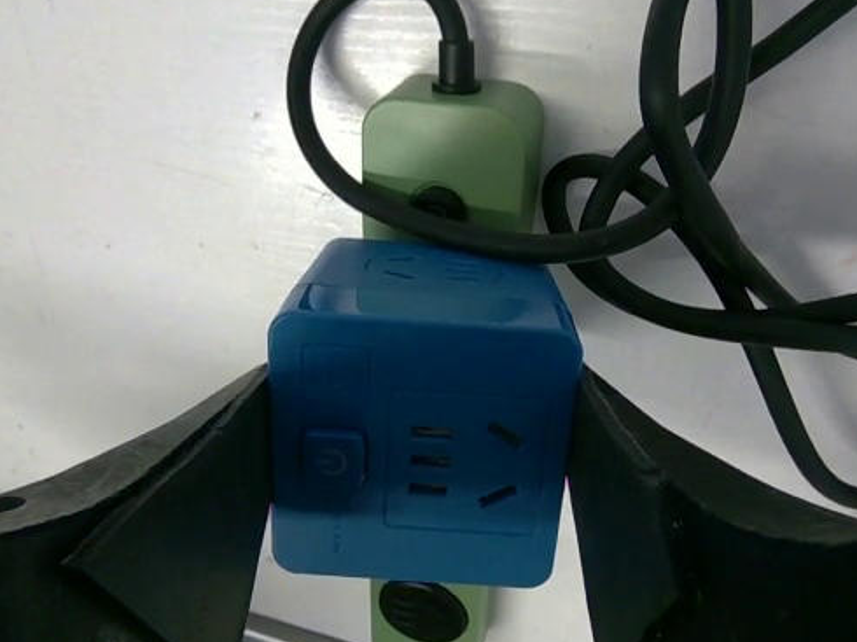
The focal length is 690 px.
I'd like the distance from the camera to the green power strip at column 457, row 156. Give it in meters. Just the number.
Answer: 0.179
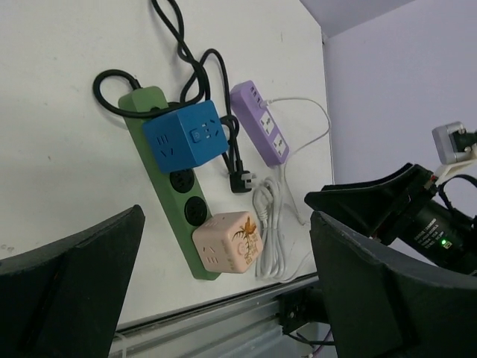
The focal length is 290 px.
I'd like the distance from the camera to the small bright blue boxy plug. Give it in meters. Just the number.
Answer: 0.283
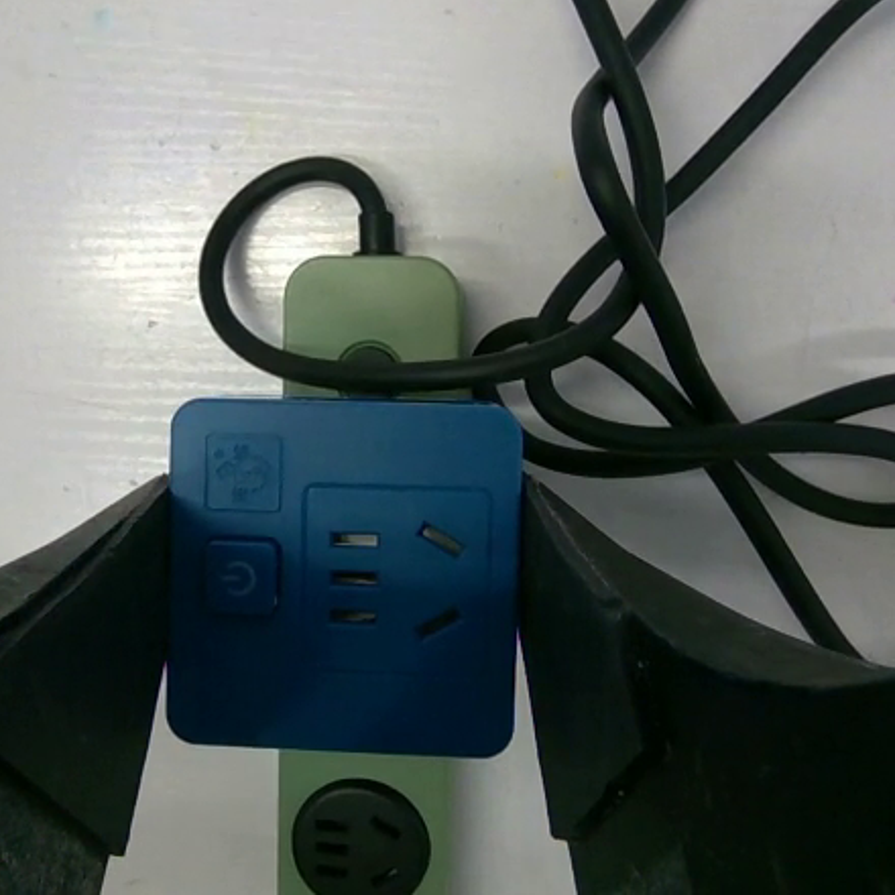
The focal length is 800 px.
I'd like the distance from the camera to the green power strip at column 379, row 306. Give it in meters. Just the number.
Answer: 0.192
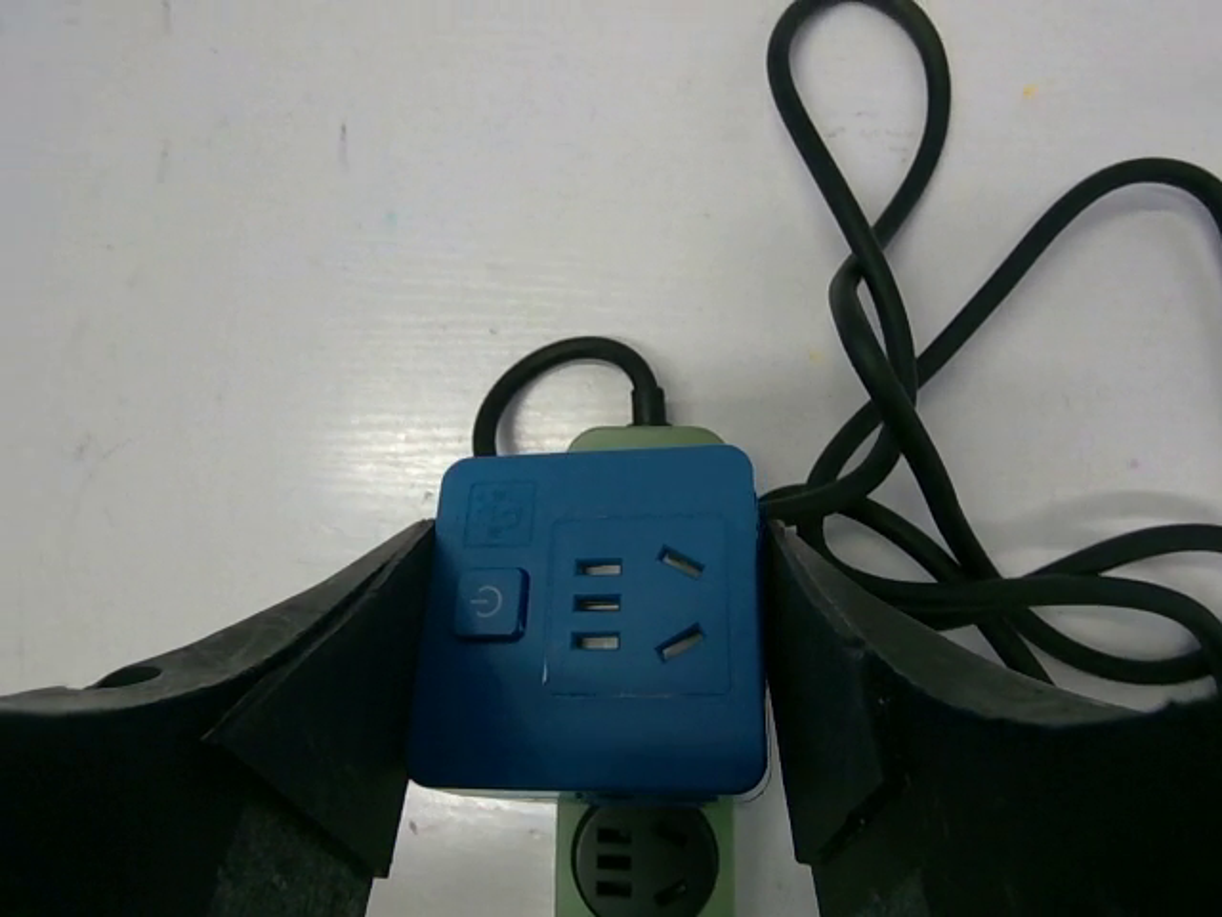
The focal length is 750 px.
I'd like the distance from the camera to the small bright blue boxy plug. Give it in meters. Just the number.
Answer: 0.119
